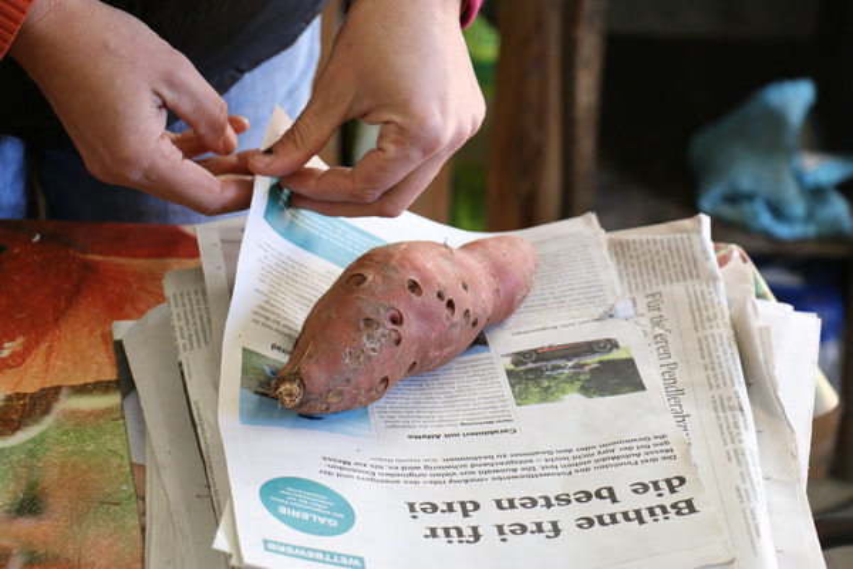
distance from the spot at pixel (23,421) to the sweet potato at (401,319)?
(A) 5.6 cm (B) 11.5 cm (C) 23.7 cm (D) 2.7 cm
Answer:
(C) 23.7 cm
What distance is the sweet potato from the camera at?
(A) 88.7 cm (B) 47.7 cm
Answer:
(A) 88.7 cm
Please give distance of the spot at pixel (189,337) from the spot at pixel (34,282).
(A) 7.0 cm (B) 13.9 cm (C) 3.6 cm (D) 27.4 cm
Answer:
(B) 13.9 cm
